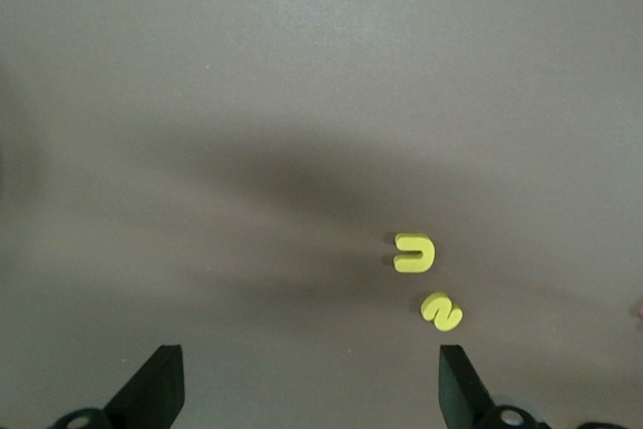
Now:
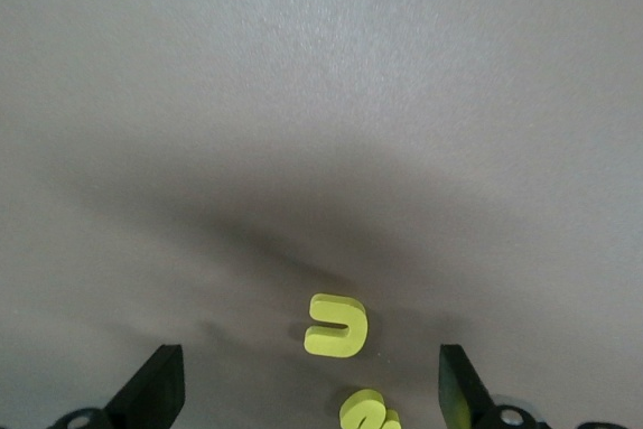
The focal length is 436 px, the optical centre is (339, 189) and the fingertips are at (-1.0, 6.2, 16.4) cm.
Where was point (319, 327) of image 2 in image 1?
[403, 255]
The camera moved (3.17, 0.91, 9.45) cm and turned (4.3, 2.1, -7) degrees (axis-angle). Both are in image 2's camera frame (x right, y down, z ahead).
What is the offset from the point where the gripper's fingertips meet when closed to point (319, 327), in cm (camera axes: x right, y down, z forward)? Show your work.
In image 1: (403, 255)
Lens distortion: small
With the camera's turn undone = (403, 255) rotated by (-4.3, -2.1, 7) degrees = (377, 295)
Shift in x = 377 - 319 = 58 px
Pixels from centre = 377 - 339 = 38 px
Depth = (focal length · move right - pixels from centre · move ahead) / shift = (436 · 3.17 - 38 · 9.45) / 58 = (1382.12 - 359.1) / 58 = 1023.02 / 58 = 17.6 cm
Right of the camera = (x - centre x) · depth / focal length = (319 - 339) · 17.6 / 436 = -0.8 cm
Down from the camera = (y - centre y) · depth / focal length = (327 - 189) · 17.6 / 436 = 5.6 cm
Offset = (right, down, depth) - fingertips = (-0.8, 5.6, 17.6) - (-1.0, 6.2, 16.4) = (0.2, -0.6, 1.2) cm
Between the fingers? maybe
